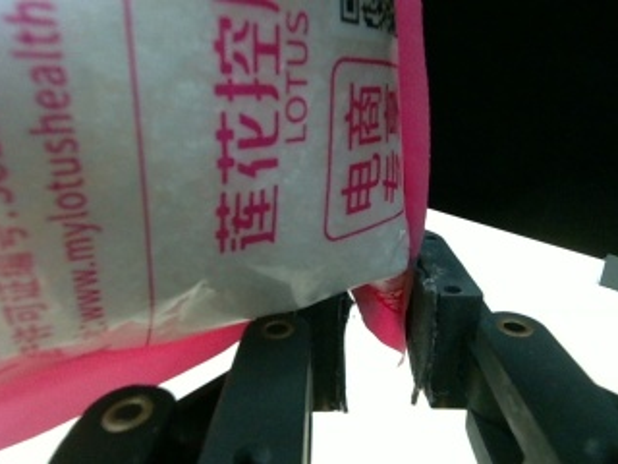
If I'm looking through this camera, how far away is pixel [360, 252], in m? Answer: About 0.077 m.
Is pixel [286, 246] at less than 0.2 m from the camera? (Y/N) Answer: Y.
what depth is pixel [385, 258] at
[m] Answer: About 0.081 m.
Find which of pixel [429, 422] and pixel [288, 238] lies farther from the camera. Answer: Pixel [429, 422].
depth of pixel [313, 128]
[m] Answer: About 0.062 m.
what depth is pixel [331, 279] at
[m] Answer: About 0.077 m.
